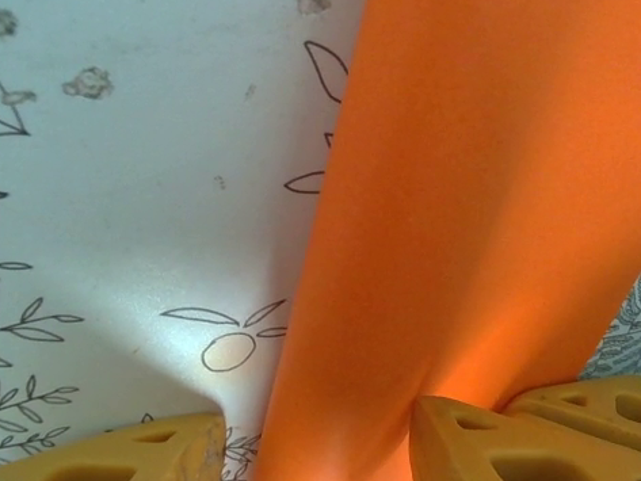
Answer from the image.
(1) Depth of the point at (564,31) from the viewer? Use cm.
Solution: around 7.3 cm
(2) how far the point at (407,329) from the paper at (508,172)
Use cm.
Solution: around 3.0 cm
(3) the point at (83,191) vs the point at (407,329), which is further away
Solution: the point at (407,329)
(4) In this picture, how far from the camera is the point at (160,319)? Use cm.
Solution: around 7.3 cm
